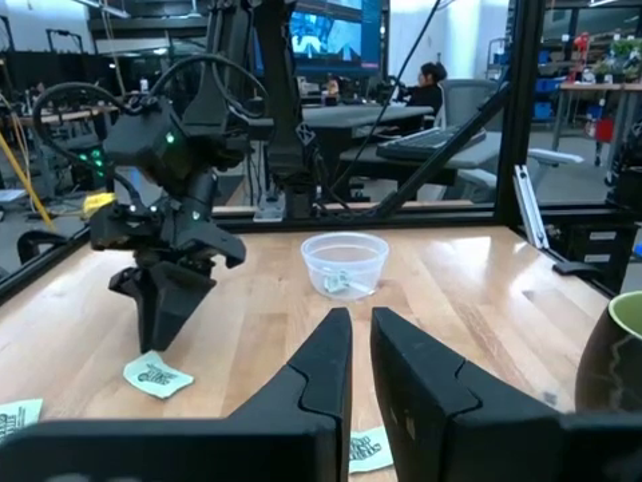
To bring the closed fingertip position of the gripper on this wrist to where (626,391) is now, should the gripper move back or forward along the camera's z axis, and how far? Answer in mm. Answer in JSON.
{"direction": "forward", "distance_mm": 135}

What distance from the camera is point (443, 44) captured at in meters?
4.069

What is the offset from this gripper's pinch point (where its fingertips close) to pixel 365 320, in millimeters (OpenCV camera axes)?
(40, 66, 361)

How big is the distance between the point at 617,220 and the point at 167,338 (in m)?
0.763

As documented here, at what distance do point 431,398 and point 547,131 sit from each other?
470.0 centimetres

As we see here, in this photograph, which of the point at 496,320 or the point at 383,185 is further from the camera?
the point at 383,185

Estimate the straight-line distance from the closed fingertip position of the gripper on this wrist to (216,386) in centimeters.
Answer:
30.5

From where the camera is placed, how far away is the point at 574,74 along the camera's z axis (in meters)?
3.572

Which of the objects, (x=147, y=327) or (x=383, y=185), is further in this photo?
(x=383, y=185)

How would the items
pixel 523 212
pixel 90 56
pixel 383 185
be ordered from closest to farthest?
pixel 523 212 → pixel 383 185 → pixel 90 56

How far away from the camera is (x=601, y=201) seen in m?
0.815

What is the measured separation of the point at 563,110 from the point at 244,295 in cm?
434.3

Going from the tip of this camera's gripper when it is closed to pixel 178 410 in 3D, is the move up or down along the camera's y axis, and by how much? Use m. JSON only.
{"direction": "down", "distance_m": 0.118}

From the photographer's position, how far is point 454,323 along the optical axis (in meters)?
0.461

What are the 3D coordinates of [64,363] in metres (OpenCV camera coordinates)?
(-0.246, 0.118, 0.410)

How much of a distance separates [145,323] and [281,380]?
384 mm

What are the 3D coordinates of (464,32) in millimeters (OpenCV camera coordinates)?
(1324, -1915, 4000)

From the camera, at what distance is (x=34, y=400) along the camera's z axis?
0.355 metres

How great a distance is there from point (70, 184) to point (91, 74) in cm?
111.9

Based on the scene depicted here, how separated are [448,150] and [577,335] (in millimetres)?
401

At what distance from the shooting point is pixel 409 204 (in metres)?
0.837

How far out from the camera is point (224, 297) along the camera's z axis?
532 mm

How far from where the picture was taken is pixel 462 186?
1075 mm

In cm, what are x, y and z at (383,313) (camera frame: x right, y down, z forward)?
(1.4, 1.7, 10.0)

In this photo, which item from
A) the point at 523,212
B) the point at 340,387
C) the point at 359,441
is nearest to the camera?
the point at 340,387

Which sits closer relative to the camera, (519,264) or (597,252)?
(519,264)

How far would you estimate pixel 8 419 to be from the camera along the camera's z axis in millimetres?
335
